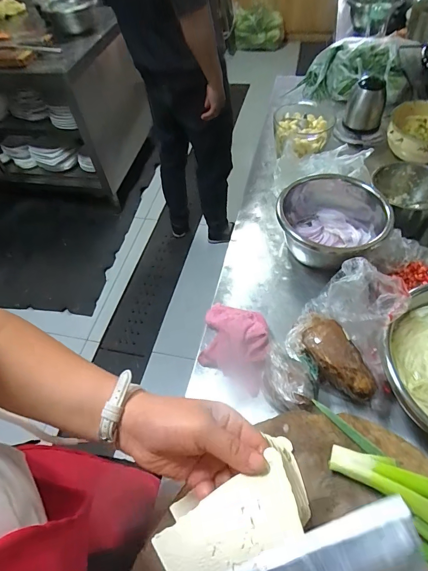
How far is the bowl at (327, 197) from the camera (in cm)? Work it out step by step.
Edge pixels: (277, 219), (394, 219)
True size ≈ 24.0 cm
Size in the image = 394 − 277 = 117 px
Focal length ≈ 340 px
Distance from the camera = focal length × true size ÷ size in the image = 340 × 24.0 ÷ 117 = 69.7 cm
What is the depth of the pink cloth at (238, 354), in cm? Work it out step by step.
Edge pixels: (259, 313), (245, 388)
True size ≈ 13.4 cm
Size in the image = √((259 − 245)² + (388 − 313)²) = 76 px
Distance from the camera = focal length × true size ÷ size in the image = 340 × 13.4 ÷ 76 = 59.9 cm
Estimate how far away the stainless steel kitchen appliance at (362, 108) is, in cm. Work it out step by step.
Edge pixels: (374, 75), (357, 133)
True size ≈ 17.0 cm
Size in the image = √((374 − 357)² + (133 − 75)²) = 60 px
Distance from the camera = focal length × true size ÷ size in the image = 340 × 17.0 ÷ 60 = 96.3 cm
